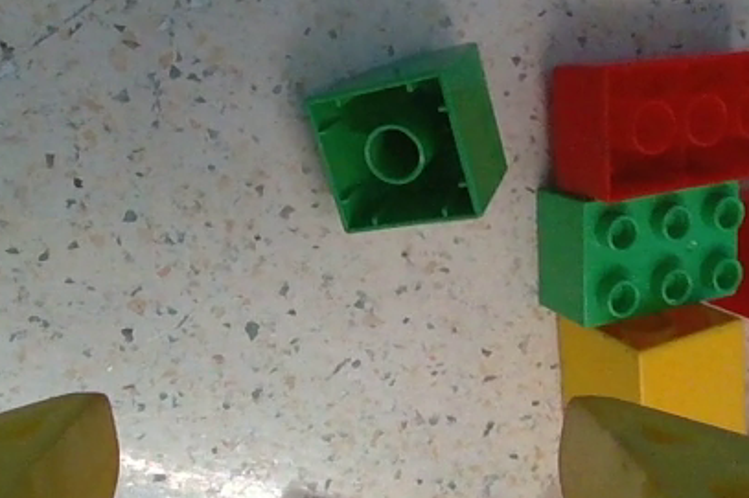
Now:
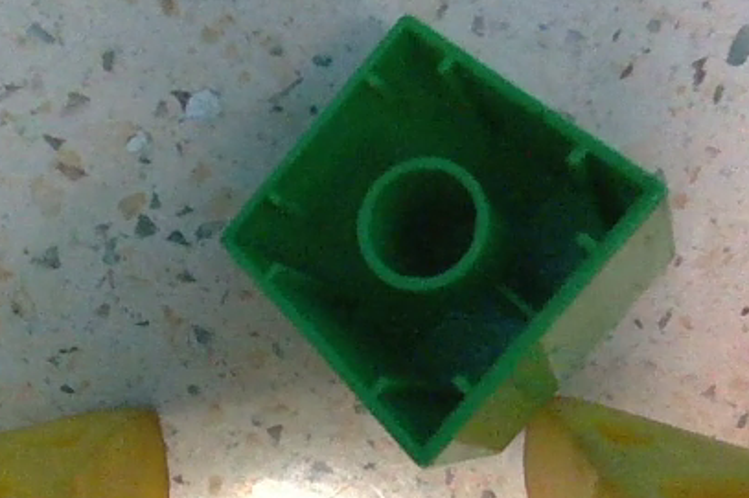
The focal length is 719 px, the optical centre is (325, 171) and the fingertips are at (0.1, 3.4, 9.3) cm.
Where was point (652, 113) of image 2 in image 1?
out of view
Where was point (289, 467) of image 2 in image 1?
[270, 211]
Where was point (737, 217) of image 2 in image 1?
[492, 41]
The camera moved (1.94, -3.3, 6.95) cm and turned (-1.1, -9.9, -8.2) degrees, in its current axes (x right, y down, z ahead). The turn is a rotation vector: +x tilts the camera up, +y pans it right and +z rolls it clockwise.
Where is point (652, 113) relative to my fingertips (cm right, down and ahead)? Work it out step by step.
Match in image 1: out of view, so can't triangulate
Estimated depth: about 9.0 cm
Right of the camera = (x - centre x) * depth / focal length = (652 - 325) * 9.0 / 719 = 4.1 cm
Down from the camera = (y - centre y) * depth / focal length = (113 - 171) * 9.0 / 719 = -0.7 cm
Offset = (right, down, depth) - fingertips = (4.1, -0.7, 9.0) - (0.1, 3.4, 9.3) = (4.0, -4.1, -0.3) cm
If I closed now, would that point be between the fingertips? no
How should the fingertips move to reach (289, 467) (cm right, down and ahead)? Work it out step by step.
Match in image 1: (270, 211)
Lens distortion: small
Without the rotation = (270, 211) rotated by (1.1, 9.9, 8.2) degrees = (390, 198)
Parallax in y = 198 - 467 = -269 px
Pixels from centre = 198 - 171 = 27 px
Depth = (focal length * move down - pixels from centre * move ahead) / parallax = (719 * (-3.3) - 27 * 6.95) / (-269) = (-2372.7 - 187.65) / (-269) = -2560.35 / (-269) = 9.5 cm
Right of the camera = (x - centre x) * depth / focal length = (289 - 325) * 9.5 / 719 = -0.5 cm
Down from the camera = (y - centre y) * depth / focal length = (467 - 171) * 9.5 / 719 = 3.9 cm
Offset = (right, down, depth) - fingertips = (-0.5, 3.9, 9.5) - (0.1, 3.4, 9.3) = (-0.6, 0.5, 0.2) cm
If I closed now, would that point be between the fingertips? yes
